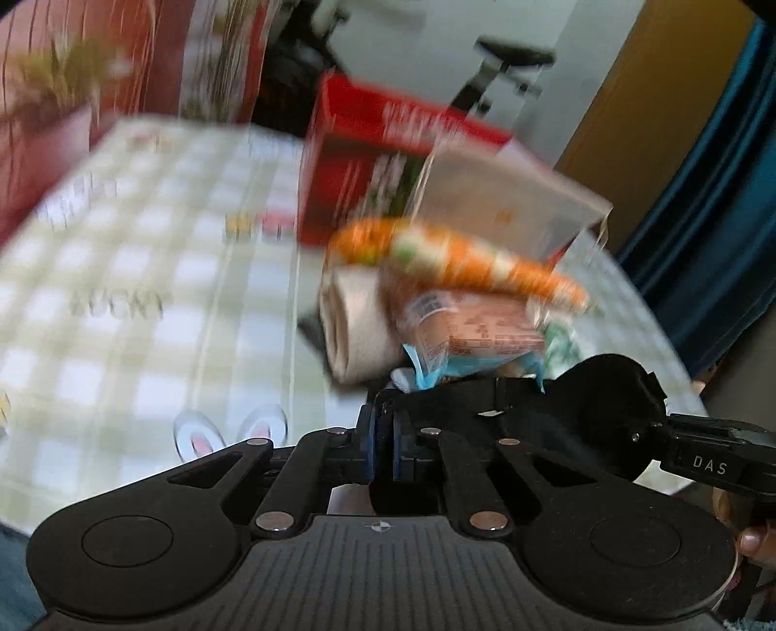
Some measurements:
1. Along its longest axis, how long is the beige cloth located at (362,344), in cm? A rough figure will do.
8 centimeters
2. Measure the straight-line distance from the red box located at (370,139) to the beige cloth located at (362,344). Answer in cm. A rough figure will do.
16 centimeters
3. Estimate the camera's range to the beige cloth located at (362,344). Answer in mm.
220 millimeters
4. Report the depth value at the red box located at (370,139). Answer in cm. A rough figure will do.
26 centimeters
